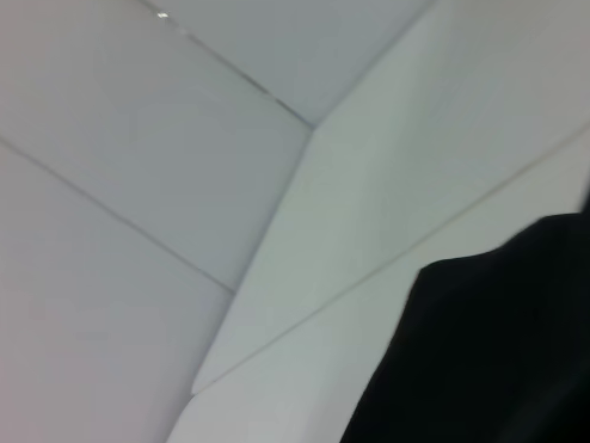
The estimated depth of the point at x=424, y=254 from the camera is 0.57 metres.
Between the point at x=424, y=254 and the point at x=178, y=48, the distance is 0.81 metres.
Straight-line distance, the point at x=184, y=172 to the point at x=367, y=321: 0.63 metres.
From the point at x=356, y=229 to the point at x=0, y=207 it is 0.50 metres.
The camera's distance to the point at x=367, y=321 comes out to 0.59 metres.
